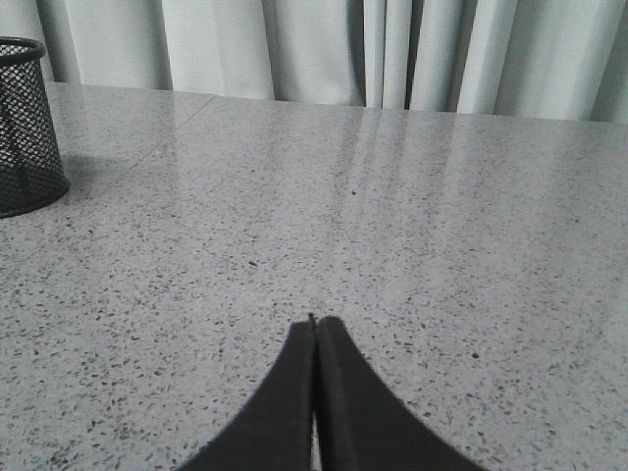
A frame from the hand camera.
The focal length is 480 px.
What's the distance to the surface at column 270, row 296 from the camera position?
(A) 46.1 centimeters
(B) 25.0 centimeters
(B)
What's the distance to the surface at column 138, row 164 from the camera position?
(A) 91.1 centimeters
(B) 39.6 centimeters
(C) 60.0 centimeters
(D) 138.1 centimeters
(B)
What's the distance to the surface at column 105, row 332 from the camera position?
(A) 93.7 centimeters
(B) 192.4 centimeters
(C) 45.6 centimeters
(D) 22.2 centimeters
(D)
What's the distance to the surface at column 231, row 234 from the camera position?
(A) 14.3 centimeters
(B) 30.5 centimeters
(B)
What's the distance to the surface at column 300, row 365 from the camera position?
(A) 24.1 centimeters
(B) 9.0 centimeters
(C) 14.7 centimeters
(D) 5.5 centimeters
(B)
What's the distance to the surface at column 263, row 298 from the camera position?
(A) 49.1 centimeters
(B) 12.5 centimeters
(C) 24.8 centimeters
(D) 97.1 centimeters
(C)
